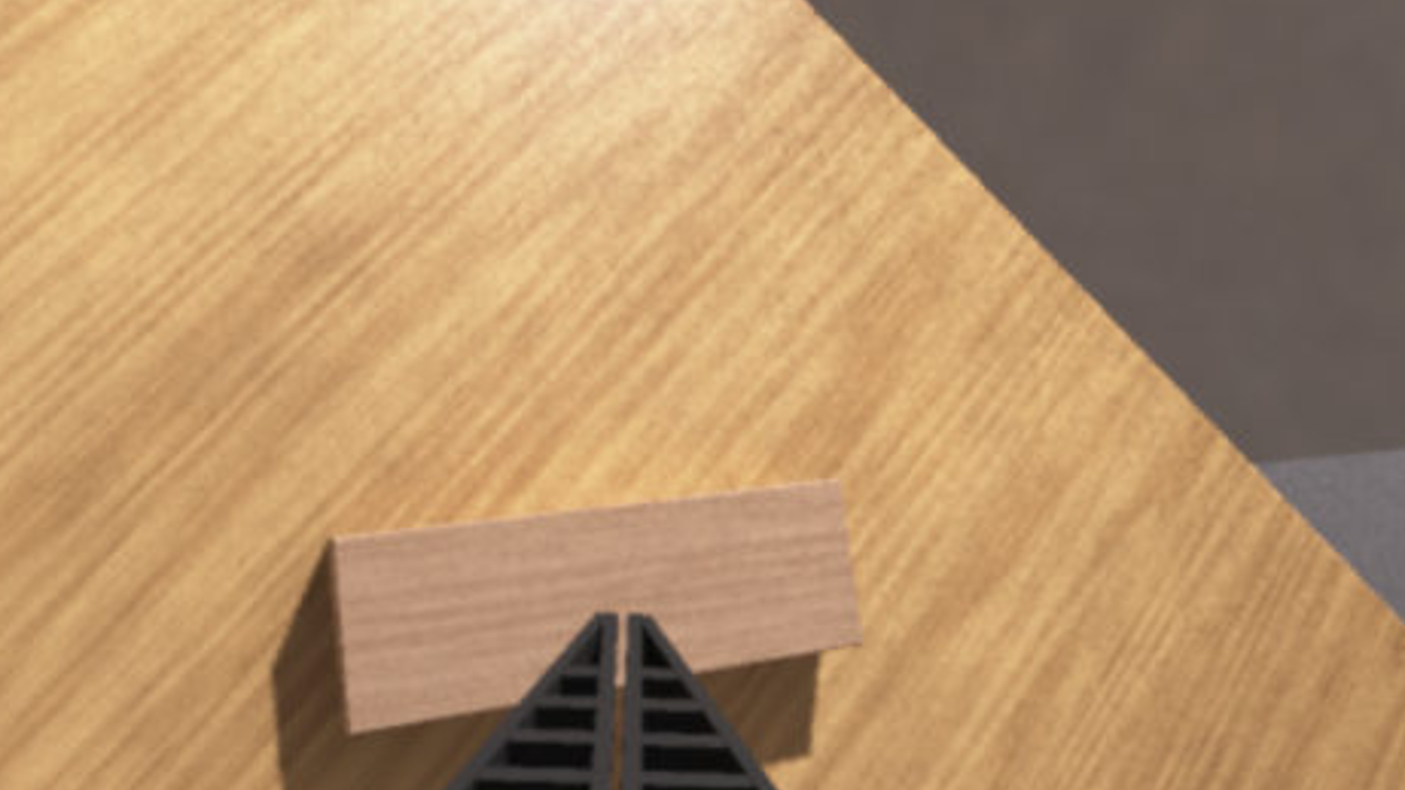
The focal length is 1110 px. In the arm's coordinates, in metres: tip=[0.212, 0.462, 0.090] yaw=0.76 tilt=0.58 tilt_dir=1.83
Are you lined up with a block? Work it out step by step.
Block: at (553, 571)
Going straight down, the gripper lands at: (466, 599)
Error right in the picture ~ 0.018 m
Error up in the picture ~ 0.006 m
Picture right, in the arm's axes = (cos(yaw), sin(yaw)) = (cos(0.76), sin(0.76)) = (0.725, 0.689)
Picture up, in the arm's axes = (-sin(yaw), cos(yaw)) = (-0.689, 0.725)
Move = error right * picture right + error up * picture up = 0.018 * (0.725, 0.689) + 0.006 * (-0.689, 0.725) = (0.009, 0.017) m
Goal = tip + move = (0.212, 0.462) + (0.009, 0.017) = (0.221, 0.479) m
Distance to move = sqrt(0.009**2 + 0.017**2) = 0.019 m
Lined up (within 0.02 m)? 0.019 < 0.02, so yes
